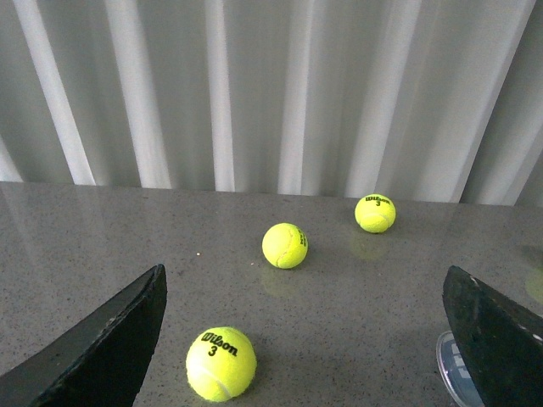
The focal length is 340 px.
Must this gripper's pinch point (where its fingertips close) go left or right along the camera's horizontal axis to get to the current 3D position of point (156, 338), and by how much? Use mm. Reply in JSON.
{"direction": "left", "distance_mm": 41}

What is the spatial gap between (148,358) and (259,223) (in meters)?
0.525

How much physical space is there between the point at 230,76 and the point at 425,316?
0.475 meters

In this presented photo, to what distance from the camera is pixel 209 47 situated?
0.557m

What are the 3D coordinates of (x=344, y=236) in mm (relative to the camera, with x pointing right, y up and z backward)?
(127, -50, -592)

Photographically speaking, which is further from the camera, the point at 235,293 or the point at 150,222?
the point at 150,222

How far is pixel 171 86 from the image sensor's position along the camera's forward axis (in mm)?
611

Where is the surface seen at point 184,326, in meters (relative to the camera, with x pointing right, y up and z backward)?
(-0.105, -0.143, -0.411)

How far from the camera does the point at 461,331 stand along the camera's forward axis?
9.1 cm

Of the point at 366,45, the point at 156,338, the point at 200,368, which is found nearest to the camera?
the point at 156,338

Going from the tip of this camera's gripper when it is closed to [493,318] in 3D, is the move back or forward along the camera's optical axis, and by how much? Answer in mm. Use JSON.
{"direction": "back", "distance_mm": 22}

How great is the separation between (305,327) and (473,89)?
1.666 feet

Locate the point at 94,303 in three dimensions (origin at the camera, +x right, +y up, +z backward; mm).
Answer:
(-228, -122, -433)

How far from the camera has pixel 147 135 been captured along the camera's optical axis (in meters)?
0.642

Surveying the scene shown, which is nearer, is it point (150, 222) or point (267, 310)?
point (267, 310)

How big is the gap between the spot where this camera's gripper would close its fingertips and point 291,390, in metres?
0.297

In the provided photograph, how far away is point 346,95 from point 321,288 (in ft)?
1.164

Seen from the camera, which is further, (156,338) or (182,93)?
(182,93)

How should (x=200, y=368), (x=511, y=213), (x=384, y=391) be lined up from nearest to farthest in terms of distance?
(x=200, y=368)
(x=384, y=391)
(x=511, y=213)

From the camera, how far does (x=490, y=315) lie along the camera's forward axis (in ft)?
0.263

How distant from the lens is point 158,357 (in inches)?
14.65

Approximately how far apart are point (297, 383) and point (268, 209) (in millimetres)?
355

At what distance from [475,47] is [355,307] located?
475 mm

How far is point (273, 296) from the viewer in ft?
1.514

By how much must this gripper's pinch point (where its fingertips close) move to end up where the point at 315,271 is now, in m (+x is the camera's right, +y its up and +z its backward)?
(0.057, -0.074, -0.407)

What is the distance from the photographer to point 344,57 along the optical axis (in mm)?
576

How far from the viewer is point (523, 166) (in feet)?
2.185
